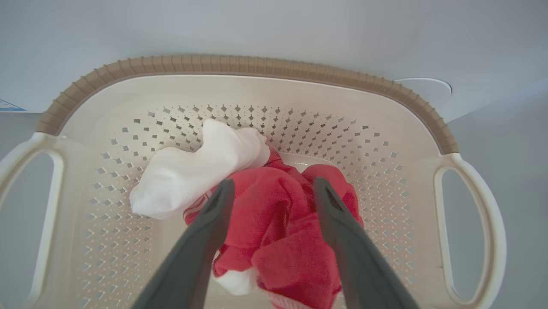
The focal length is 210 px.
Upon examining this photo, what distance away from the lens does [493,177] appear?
374mm

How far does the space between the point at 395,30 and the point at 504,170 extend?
1.406 ft

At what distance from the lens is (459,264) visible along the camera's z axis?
0.33 m

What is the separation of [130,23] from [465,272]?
0.54 m

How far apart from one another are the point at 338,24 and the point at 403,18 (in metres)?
0.05

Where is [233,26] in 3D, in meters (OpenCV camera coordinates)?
(-0.031, -0.104, 0.154)

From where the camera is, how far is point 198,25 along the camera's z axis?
0.492 ft

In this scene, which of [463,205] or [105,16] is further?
[463,205]

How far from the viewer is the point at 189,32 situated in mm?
155

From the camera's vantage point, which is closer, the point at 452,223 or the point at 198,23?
the point at 198,23

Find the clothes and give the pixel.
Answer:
[278,231]

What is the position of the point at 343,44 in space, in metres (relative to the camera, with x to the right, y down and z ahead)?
(0.059, -0.104, 0.176)

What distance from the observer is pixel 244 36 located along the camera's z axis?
163 millimetres

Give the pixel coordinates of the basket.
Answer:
(240, 65)

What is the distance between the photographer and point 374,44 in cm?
17.8

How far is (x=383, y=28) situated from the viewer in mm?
160

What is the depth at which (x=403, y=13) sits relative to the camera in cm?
14.6

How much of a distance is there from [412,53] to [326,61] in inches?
3.10
